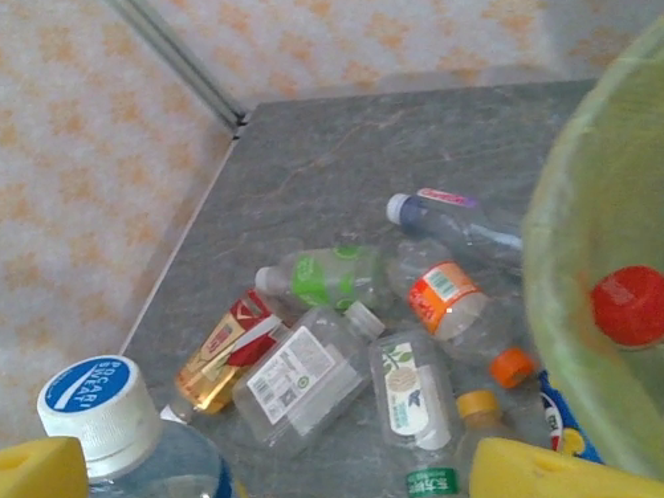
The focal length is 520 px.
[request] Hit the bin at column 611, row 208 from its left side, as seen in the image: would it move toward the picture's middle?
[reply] no
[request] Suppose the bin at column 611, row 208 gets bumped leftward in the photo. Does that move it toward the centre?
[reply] yes
